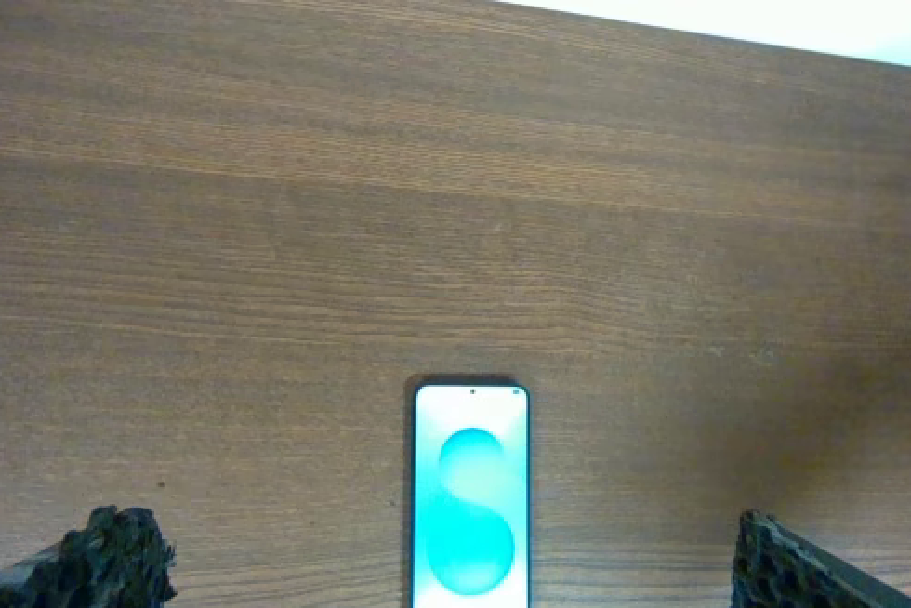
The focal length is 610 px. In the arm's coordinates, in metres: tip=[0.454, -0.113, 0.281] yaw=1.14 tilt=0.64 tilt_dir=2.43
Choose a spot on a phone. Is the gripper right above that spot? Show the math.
Phone: pixel (469, 573)
Where the gripper would land: (363, 461)
Gap right in the picture: about 0.066 m
Gap up in the picture: about -0.068 m
Picture right, in the arm's axes = (cos(yaw), sin(yaw)) = (cos(1.14), sin(1.14)) = (0.418, 0.909)
Picture up, in the arm's axes = (-sin(yaw), cos(yaw)) = (-0.909, 0.418)
Move = gap right * picture right + gap up * picture up = 0.066 * (0.418, 0.909) + (-0.068) * (-0.909, 0.418) = (0.089, 0.032) m
New position = tip + move = (0.454, -0.113) + (0.089, 0.032) = (0.543, -0.081) m
Length of the move = sqrt(0.089^2 + 0.032^2) = 0.095 m
Lined up (within 0.02 m)? 0.095 >= 0.02, so no
